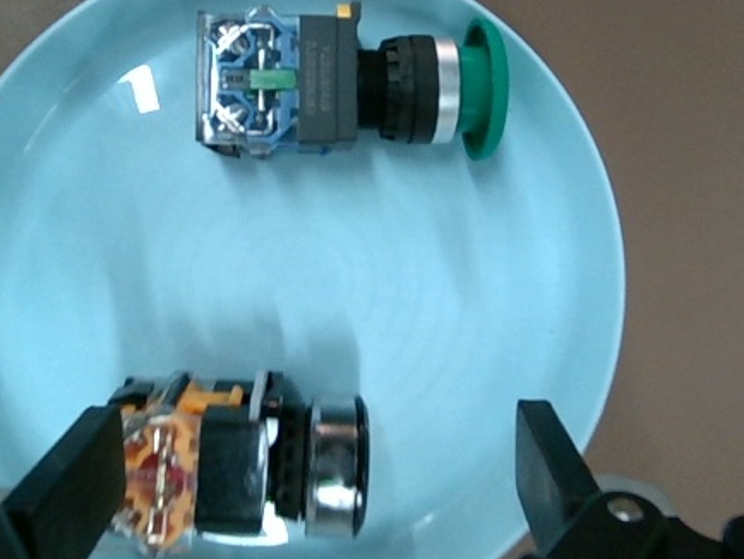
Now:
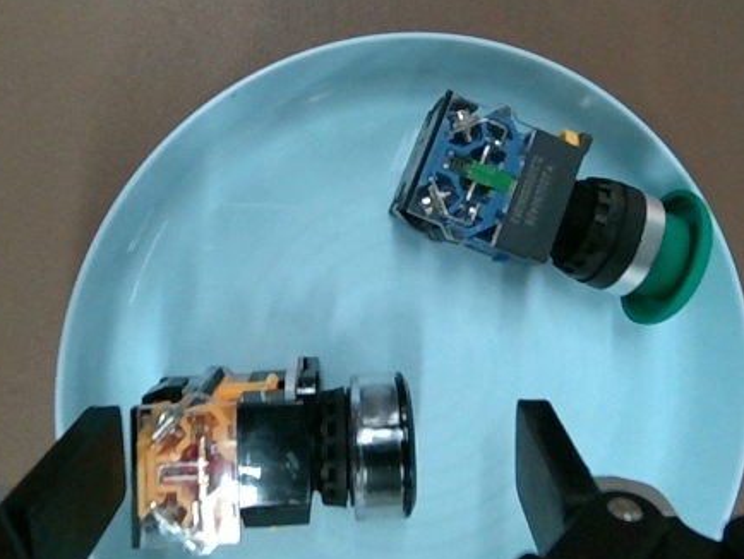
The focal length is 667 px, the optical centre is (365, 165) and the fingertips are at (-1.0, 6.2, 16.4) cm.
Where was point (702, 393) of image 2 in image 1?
[570, 202]
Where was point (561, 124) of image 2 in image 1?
out of view
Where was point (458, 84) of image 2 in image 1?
[225, 0]
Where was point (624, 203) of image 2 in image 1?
[413, 53]
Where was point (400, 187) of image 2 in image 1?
[196, 123]
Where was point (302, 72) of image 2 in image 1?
[64, 48]
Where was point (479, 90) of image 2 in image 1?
out of view
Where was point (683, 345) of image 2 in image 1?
[542, 164]
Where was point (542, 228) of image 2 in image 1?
[339, 109]
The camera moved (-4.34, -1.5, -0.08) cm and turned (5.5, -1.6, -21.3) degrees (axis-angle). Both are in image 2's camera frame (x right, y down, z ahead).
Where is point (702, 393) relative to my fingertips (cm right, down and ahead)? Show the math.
In image 1: (570, 202)
Lens distortion: small
Without the rotation = (570, 202) rotated by (-5.5, 1.6, 21.3) degrees = (553, 343)
Disparity in x = 553 - 702 = -149 px
Pixels from centre = 553 - 365 = 188 px
Depth = (focal length · move right - pixels from centre · move ahead) / disparity = (667 · (-4.34) - 188 · (-0.08)) / (-149) = (-2894.78 - (-15.04)) / (-149) = -2879.74 / (-149) = 19.3 cm
Right of the camera = (x - centre x) · depth / focal length = (702 - 365) · 19.3 / 667 = 9.8 cm
Down from the camera = (y - centre y) · depth / focal length = (393 - 165) · 19.3 / 667 = 6.6 cm
From the fingertips = (right, down, depth) - fingertips = (9.8, 6.6, 19.3) - (-1.0, 6.2, 16.4) = (10.8, 0.4, 2.9) cm
Between the fingers? no
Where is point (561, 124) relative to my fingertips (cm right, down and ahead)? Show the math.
In image 1: out of view, so can't triangulate
Depth ≈ 19.1 cm
Right of the camera = (x - centre x) · depth / focal length = (561 - 365) · 19.1 / 667 = 5.6 cm
Down from the camera = (y - centre y) · depth / focal length = (124 - 165) · 19.1 / 667 = -1.2 cm
From the fingertips = (right, down, depth) - fingertips = (5.6, -1.2, 19.1) - (-1.0, 6.2, 16.4) = (6.6, -7.4, 2.7) cm
Between the fingers? no
